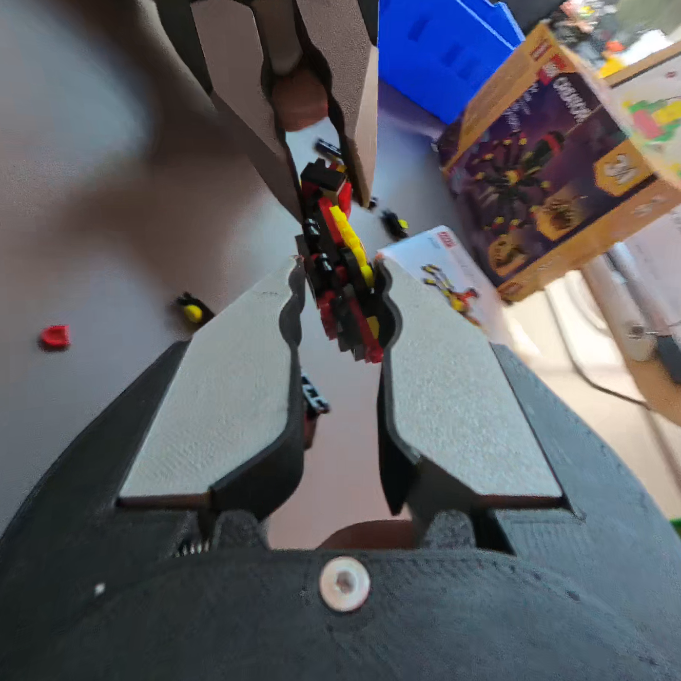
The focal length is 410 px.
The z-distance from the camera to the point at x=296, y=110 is 9 inches.
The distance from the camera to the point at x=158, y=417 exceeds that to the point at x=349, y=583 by 1 inch.
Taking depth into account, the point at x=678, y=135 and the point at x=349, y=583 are 18 inches apart.
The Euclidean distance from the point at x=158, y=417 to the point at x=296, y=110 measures 8 inches.
